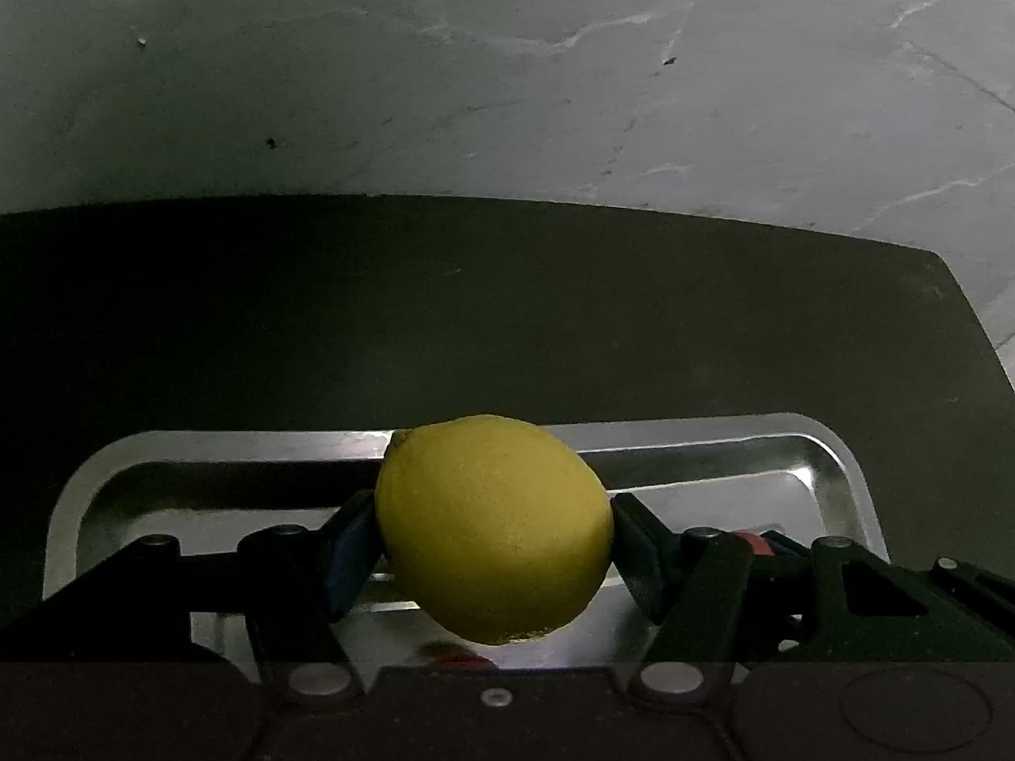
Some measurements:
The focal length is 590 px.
how wide would u say the yellow lemon is 5.4 centimeters
closer one? the dark mat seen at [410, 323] / the yellow lemon the yellow lemon
What is the true 3D distance from the yellow lemon seen at [495, 527] to the shiny metal tray seen at [836, 475]? 18.6 centimeters
The shiny metal tray is how far from the camera? 22.6 centimeters
